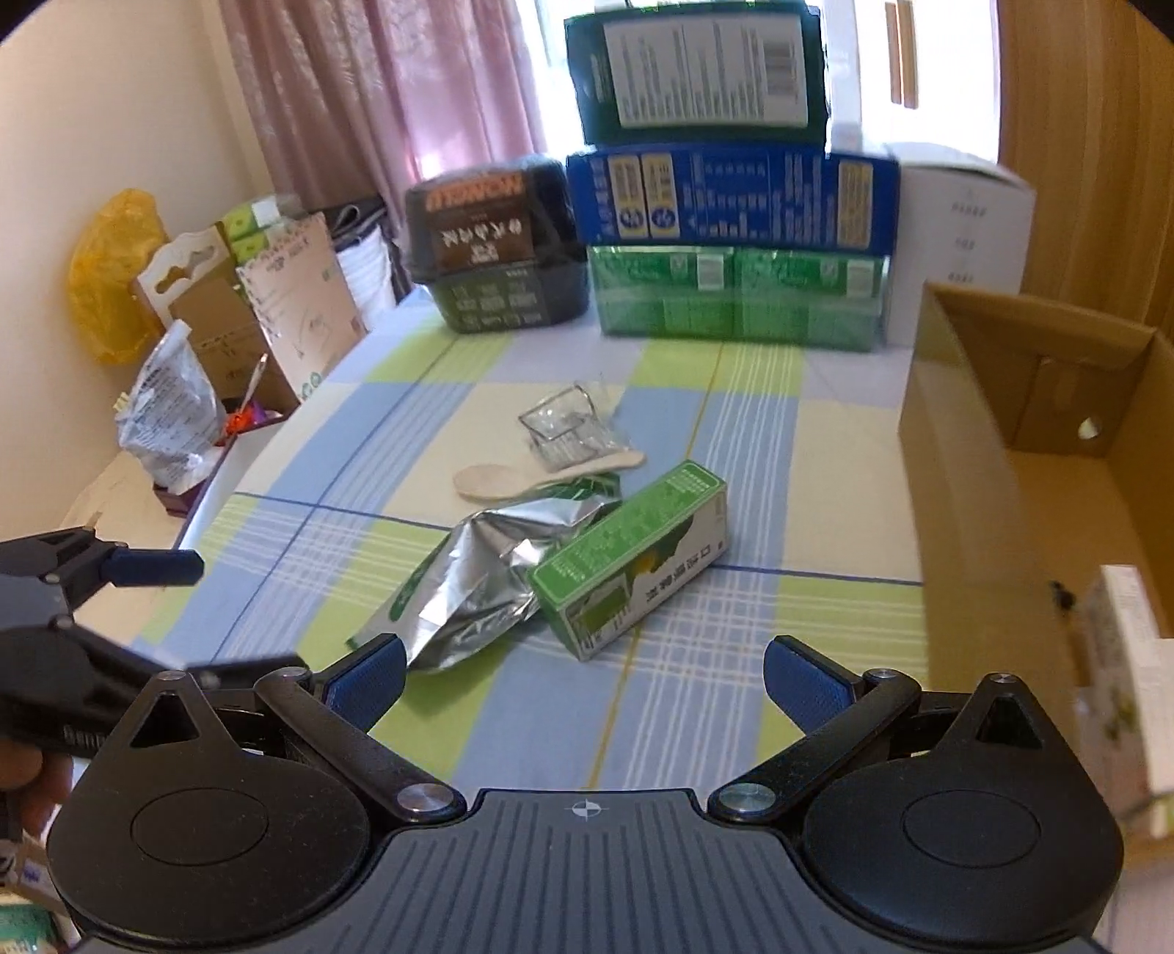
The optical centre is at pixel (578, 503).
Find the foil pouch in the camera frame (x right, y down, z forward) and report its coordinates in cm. (-5.9, 3.9, 30.2)
